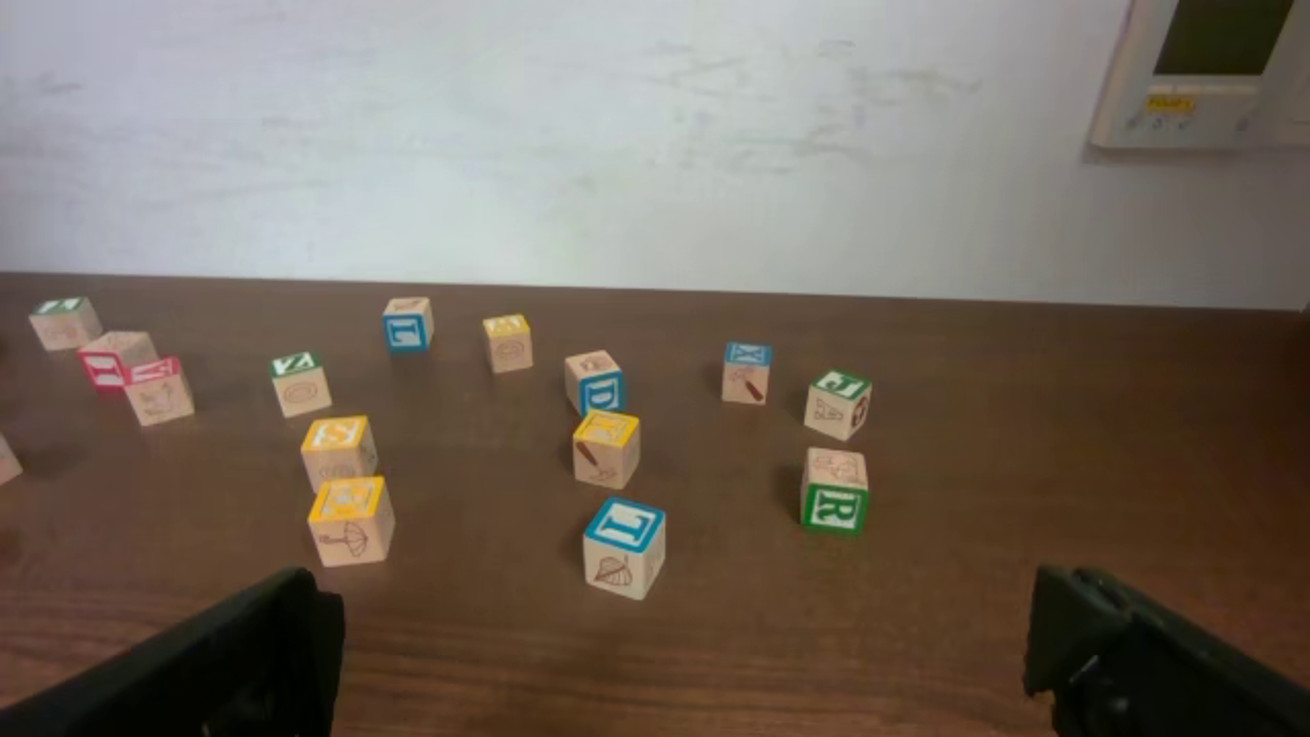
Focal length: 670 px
Suppose the wooden cube seen at (353, 518) gets bumped rightward in the photo. Does that move it toward the centre?
Answer: yes
A card covers exactly one half of the image, left or right. Which half must it be if the wooden cube seen at (353, 518) is showing?
Answer: right
